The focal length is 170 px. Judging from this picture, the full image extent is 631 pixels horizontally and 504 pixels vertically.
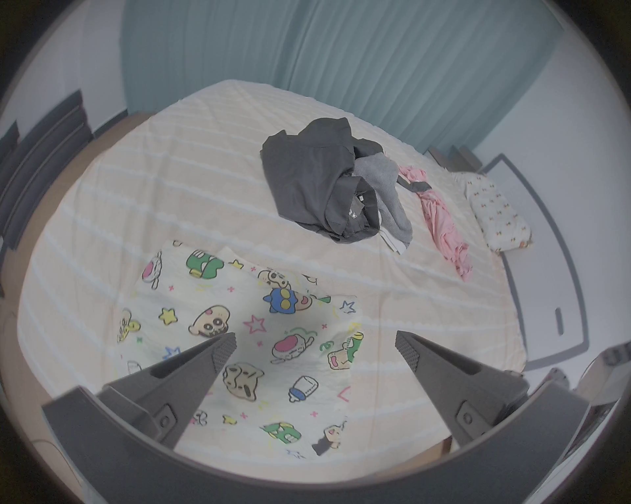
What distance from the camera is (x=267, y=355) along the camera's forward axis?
0.19m

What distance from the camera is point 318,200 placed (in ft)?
0.95

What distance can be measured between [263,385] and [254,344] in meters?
0.05

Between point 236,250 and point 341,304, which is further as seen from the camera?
point 236,250

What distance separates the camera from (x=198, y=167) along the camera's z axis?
0.31 metres

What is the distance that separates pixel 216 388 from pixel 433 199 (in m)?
0.74

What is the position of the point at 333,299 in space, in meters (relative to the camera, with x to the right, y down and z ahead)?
(0.027, 0.066, 0.234)

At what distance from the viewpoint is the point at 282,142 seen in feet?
1.04

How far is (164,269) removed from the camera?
0.586ft

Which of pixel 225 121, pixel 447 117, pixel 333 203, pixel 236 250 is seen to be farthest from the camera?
pixel 447 117

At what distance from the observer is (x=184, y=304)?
0.17 meters

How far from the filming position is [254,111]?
19.78 inches

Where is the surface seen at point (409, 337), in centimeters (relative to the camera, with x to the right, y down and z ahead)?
(5.3, 4.8, 8.1)

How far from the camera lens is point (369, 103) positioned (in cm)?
100.0

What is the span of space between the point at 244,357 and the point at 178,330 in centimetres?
8.4

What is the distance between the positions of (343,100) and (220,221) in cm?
136.6

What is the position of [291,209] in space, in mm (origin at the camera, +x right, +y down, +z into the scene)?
(-43, -78, 307)

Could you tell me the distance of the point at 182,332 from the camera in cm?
15.5

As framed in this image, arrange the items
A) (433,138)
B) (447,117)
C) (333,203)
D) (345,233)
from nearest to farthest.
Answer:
(333,203)
(345,233)
(447,117)
(433,138)

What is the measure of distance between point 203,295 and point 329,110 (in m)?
1.04

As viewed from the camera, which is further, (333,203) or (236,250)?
(333,203)

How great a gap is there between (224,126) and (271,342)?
0.58 meters

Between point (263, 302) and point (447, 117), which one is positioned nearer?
point (263, 302)
